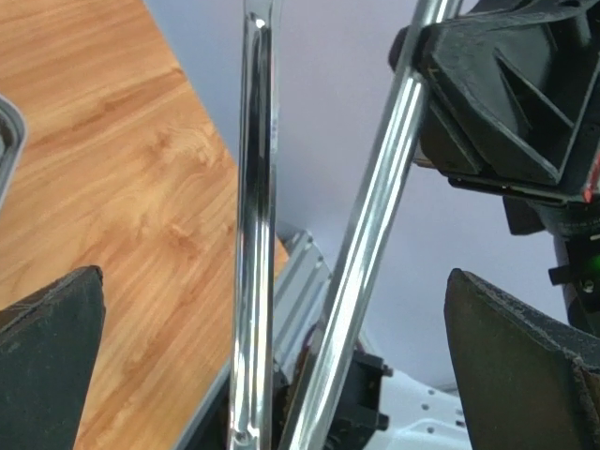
Should you shift left or right to be lined up with the green LED @ [596, 263]?
Answer: Right, judging by the image.
if the hand moves 8 inches straight ahead, does it still fall short of the green LED @ [596, 263]
(Y/N)
Answer: N
